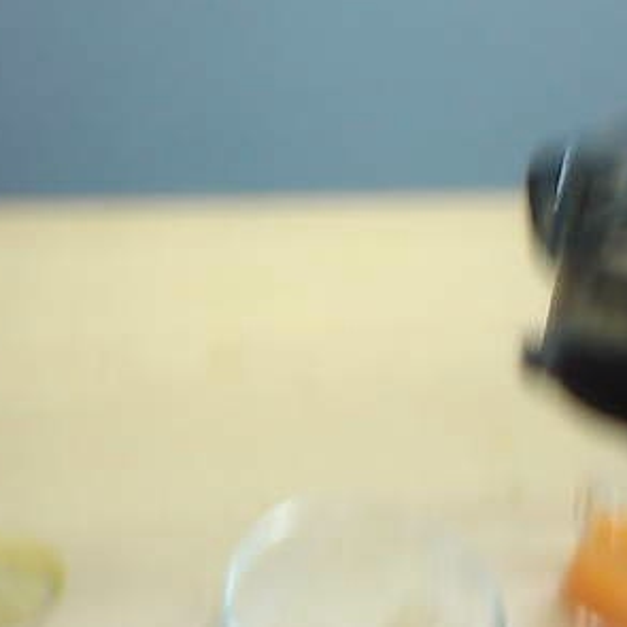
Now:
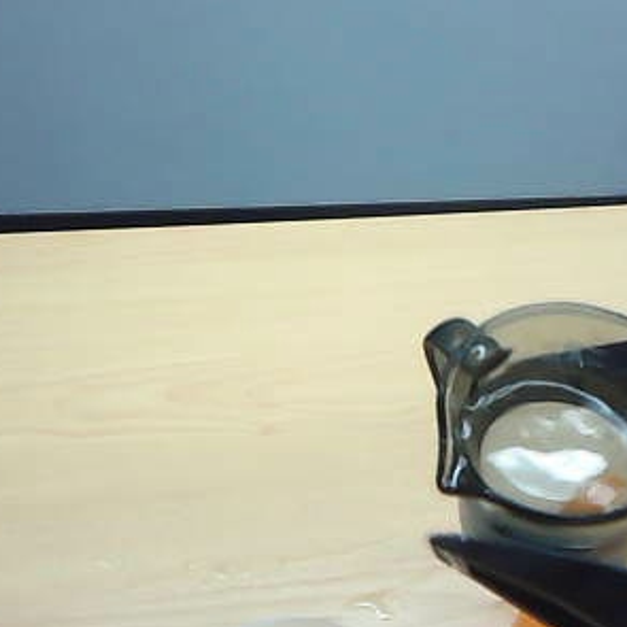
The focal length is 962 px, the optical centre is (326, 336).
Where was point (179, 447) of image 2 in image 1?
[222, 395]
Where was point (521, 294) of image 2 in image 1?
hidden
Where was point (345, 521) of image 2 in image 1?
[389, 472]
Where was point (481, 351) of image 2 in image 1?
moved
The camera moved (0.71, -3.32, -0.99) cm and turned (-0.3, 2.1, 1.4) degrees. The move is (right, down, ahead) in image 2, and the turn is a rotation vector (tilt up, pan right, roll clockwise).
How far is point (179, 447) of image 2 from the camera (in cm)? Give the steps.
Match in image 1: (222, 395)
Lens distortion: small
With the camera's turn undone = (222, 395) rotated by (0.3, -2.1, -1.4) degrees = (188, 393)
Shift in y = 393 - 447 = -54 px
Pixels from centre = 393 - 336 = 57 px
Depth = (focal length · move down - pixels from centre · move ahead) / shift = (962 · (-3.32) - 57 · (-0.99)) / (-54) = (-3193.84 - (-56.43)) / (-54) = -3137.41 / (-54) = 58.1 cm
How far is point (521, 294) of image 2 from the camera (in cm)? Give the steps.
Match in image 1: hidden, so can't triangulate
Depth by eye ≈ 75.1 cm
